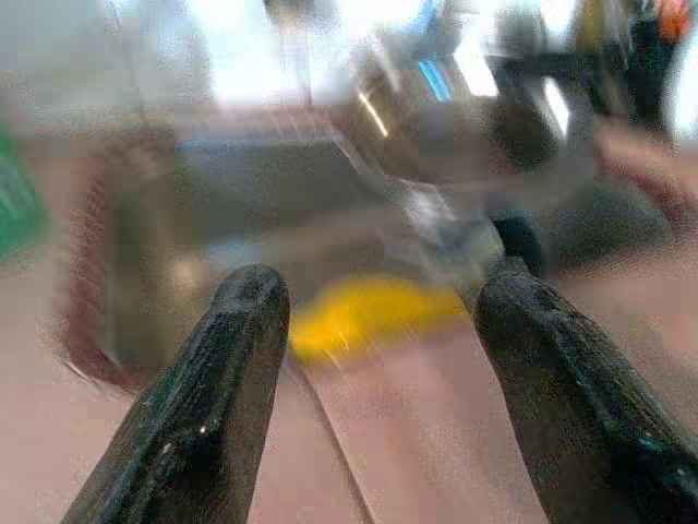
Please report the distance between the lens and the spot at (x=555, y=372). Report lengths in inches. 3 in
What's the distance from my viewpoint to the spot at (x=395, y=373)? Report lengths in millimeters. 194 mm
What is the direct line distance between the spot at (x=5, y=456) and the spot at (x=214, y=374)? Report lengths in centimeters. 16 cm
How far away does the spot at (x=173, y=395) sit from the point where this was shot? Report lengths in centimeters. 6 cm
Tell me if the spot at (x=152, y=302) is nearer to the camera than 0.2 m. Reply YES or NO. NO
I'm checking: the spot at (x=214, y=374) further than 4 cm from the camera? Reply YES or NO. YES
